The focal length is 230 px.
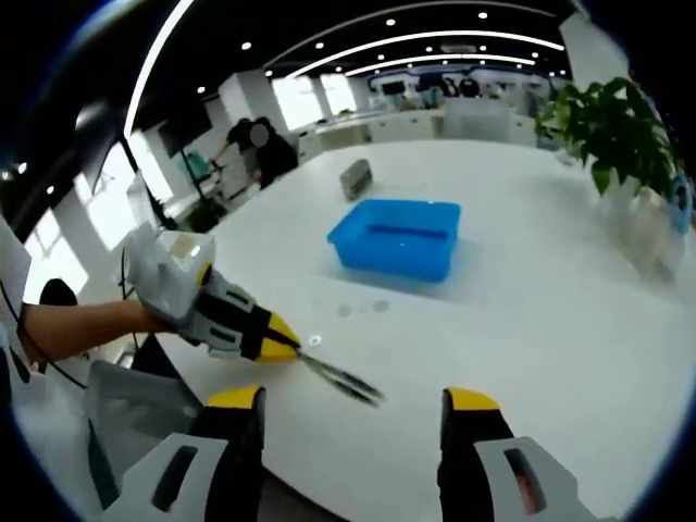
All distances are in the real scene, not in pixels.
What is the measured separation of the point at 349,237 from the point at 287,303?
0.459ft

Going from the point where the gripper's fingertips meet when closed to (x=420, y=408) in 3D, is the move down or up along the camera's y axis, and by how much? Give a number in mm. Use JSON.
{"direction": "down", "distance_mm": 57}

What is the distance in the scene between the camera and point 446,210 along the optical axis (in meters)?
0.318

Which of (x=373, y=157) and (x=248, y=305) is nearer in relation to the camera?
(x=248, y=305)

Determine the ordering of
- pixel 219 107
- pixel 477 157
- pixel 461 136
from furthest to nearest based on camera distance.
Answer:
pixel 219 107, pixel 461 136, pixel 477 157

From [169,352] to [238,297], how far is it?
26.1cm

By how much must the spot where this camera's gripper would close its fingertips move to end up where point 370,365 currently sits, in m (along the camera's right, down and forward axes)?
(0.015, 0.030, 0.098)

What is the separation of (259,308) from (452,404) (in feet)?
0.705

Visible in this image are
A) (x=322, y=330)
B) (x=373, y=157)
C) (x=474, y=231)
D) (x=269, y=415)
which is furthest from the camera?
(x=373, y=157)

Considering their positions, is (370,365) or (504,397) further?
(370,365)

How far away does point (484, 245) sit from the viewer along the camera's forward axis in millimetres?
305

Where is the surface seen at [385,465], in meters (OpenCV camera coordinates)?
(0.029, 0.160, 0.144)

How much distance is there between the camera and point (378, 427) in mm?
173

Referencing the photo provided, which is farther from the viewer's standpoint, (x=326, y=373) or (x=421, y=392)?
(x=326, y=373)

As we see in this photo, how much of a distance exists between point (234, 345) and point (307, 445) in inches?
4.72

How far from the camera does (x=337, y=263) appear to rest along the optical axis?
360 mm

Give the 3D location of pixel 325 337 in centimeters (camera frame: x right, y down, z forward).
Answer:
(-3.0, 7.2, 26.3)

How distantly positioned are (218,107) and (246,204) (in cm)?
414.2

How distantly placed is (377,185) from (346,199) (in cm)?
9.6

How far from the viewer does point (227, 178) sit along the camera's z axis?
6.661 ft

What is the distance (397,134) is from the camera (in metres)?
2.220

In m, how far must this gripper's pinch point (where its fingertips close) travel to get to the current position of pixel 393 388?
0.093

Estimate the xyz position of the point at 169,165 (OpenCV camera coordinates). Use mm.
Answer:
(-3117, -1889, 2674)

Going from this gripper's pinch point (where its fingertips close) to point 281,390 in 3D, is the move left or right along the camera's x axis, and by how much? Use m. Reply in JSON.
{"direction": "left", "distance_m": 0.081}

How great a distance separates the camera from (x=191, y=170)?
1.311 metres

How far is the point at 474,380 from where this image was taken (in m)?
0.179

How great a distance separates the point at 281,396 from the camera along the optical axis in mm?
218
